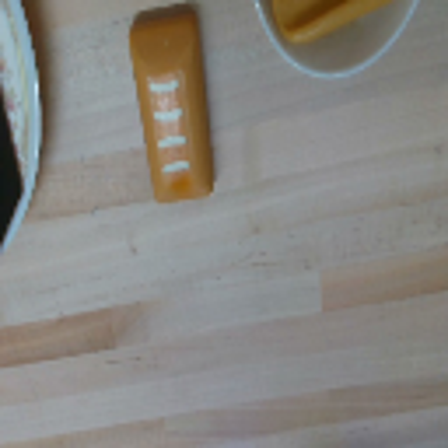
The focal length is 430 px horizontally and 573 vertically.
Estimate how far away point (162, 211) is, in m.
0.334
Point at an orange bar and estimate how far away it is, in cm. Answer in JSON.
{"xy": [173, 103], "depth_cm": 28.4}
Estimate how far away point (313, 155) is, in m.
0.324
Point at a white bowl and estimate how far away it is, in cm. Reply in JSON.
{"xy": [337, 57], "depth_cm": 27.3}
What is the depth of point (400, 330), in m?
0.375
